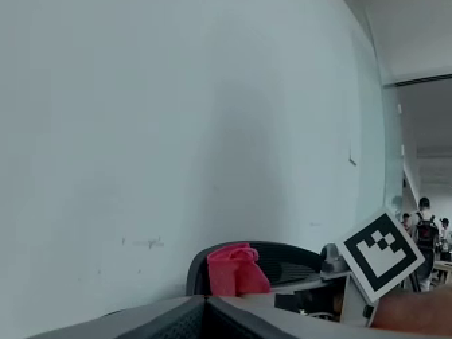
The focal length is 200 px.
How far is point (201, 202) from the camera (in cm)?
36.7
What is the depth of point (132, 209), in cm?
30.4
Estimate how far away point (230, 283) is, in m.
0.209
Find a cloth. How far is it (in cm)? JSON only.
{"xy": [236, 268], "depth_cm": 21.4}
